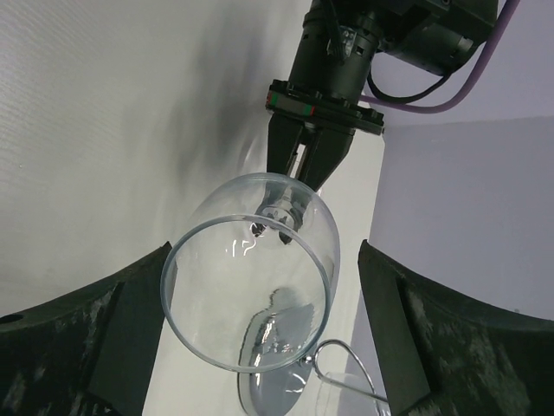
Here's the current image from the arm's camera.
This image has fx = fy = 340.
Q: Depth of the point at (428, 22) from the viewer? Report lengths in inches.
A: 8.8 in.
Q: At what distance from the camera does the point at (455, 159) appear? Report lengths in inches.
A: 26.9 in.
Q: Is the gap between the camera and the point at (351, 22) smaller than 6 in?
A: No.
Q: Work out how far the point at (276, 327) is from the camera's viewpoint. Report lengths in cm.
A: 14.1 cm.
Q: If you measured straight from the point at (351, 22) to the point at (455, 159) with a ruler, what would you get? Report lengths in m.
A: 0.555 m.
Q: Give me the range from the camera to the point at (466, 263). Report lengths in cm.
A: 60.8 cm.
